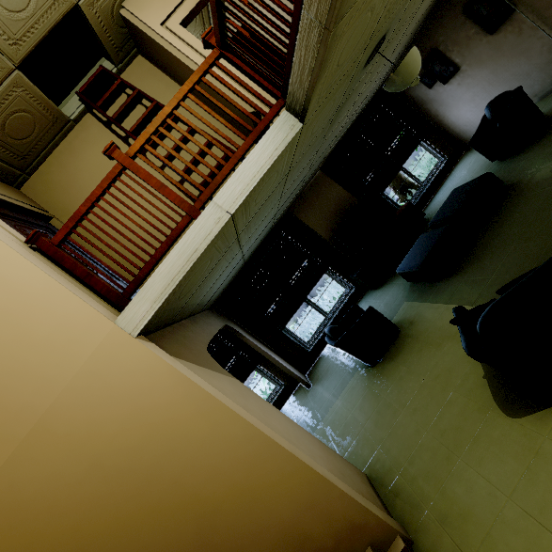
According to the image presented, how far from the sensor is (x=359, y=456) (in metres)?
3.73

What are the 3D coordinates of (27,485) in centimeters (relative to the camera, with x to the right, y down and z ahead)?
(-184, 155, 226)

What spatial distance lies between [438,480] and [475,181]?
4.61m

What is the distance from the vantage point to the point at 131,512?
2.31 meters

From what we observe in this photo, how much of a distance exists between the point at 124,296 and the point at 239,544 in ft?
7.17

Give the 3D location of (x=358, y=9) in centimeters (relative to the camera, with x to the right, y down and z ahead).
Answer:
(50, -161, 181)

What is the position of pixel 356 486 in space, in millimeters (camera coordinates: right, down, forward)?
(769, 1997, 2861)

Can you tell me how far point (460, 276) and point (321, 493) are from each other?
3.50 meters

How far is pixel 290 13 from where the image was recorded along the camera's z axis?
200 centimetres

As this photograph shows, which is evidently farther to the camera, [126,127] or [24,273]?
[126,127]

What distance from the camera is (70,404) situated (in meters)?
2.31

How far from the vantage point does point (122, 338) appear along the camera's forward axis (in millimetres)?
2362

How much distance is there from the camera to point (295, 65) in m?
2.03

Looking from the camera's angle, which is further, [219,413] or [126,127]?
[126,127]

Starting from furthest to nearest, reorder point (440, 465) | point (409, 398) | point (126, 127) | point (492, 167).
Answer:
point (492, 167), point (126, 127), point (409, 398), point (440, 465)

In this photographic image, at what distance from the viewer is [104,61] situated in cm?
437

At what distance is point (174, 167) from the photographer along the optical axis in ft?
8.98

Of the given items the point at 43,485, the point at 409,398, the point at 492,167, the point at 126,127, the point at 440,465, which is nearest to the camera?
the point at 43,485

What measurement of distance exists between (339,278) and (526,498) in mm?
5731

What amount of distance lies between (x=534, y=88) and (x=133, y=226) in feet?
25.8

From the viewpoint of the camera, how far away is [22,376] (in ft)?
7.53

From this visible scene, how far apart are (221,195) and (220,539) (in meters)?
2.71

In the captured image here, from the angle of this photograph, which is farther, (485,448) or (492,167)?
(492,167)
